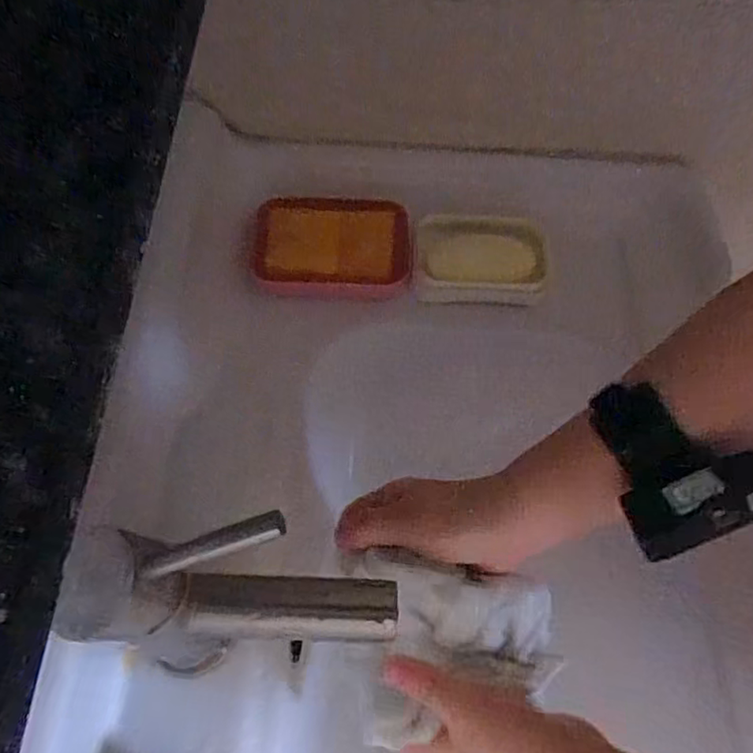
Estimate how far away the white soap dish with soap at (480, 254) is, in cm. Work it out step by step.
Opposite edges: (414, 258), (547, 262)
True size ≈ 11.5 cm
Size in pixels = √((547 - 414)² + (262 - 258)²) = 133 px
Focal length ≈ 630 px
Distance from the camera = focal length · true size / size in pixels = 630 · 11.5 / 133 = 54.5 cm
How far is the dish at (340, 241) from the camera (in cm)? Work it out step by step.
Opposite edges: (251, 243), (412, 250)
True size ≈ 13.4 cm
Size in pixels = √((412 - 251)² + (250 - 243)²) = 161 px
Distance from the camera = focal length · true size / size in pixels = 630 · 13.4 / 161 = 52.4 cm
